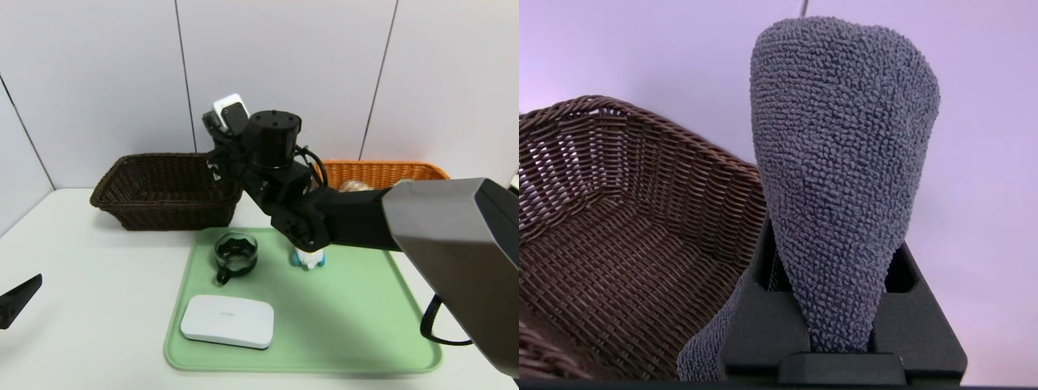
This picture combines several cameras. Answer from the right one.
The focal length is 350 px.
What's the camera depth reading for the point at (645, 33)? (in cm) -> ~31.8 centimeters
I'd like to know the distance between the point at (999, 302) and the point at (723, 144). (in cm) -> ~26.2 centimeters
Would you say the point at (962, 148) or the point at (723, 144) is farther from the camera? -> the point at (723, 144)
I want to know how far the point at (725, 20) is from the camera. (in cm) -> ~27.3 centimeters
